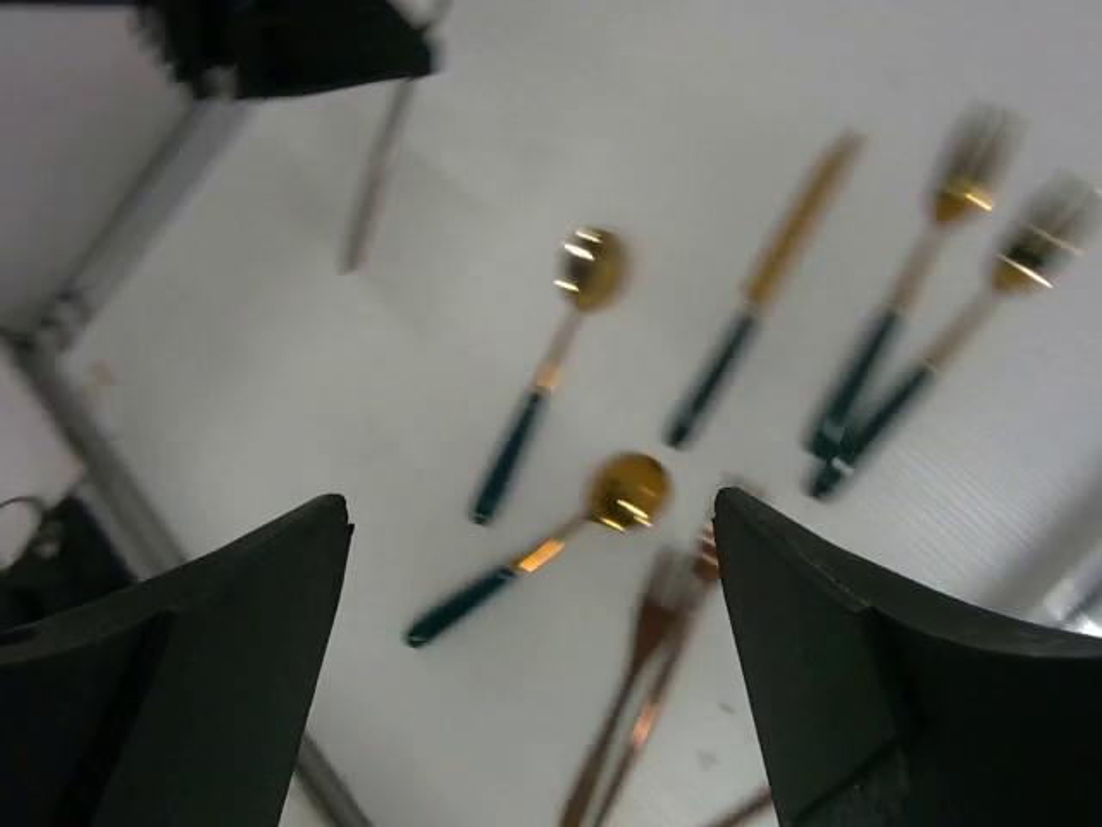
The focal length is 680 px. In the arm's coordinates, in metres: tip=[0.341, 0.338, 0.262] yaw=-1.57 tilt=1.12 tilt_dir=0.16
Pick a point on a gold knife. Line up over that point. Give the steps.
Gold knife: at (758, 286)
Going straight down, the gripper lands at: (683, 544)
Offset right in the image ≈ 0.050 m
Offset up in the image ≈ 0.136 m
Image right, in the arm's axes = (cos(yaw), sin(yaw)) = (cos(-1.57), sin(-1.57)) = (0.001, -1.000)
Image up, in the arm's axes = (-sin(yaw), cos(yaw)) = (1.000, 0.001)
Move = offset right × image right + offset up × image up = 0.050 × (0.001, -1.000) + 0.136 × (1.000, 0.001) = (0.136, -0.050) m
Target = tip + move = (0.341, 0.338) + (0.136, -0.050) = (0.477, 0.288) m
Length of the move = √(0.136² + (-0.050)²) = 0.145 m
Lined up before the move (within 0.02 m)? 0.145 ≥ 0.02, so no
